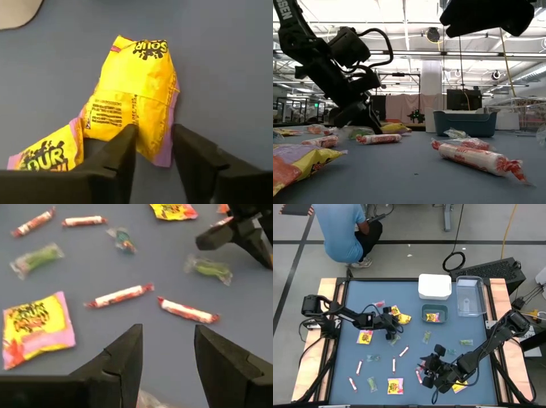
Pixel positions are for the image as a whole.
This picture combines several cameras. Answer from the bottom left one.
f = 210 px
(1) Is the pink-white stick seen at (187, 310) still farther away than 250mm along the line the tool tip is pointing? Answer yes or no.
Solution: no
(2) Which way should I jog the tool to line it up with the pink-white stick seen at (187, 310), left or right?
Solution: right
